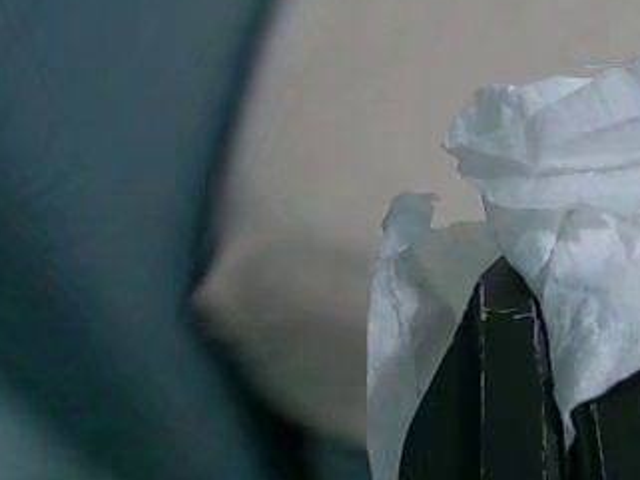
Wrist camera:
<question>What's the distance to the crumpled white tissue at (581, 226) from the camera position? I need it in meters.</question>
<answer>0.092 m</answer>
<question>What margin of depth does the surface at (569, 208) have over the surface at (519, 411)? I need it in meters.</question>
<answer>0.023 m</answer>
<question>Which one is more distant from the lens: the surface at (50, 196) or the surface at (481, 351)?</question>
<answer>The surface at (50, 196)</answer>
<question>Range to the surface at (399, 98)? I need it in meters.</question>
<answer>0.461 m</answer>
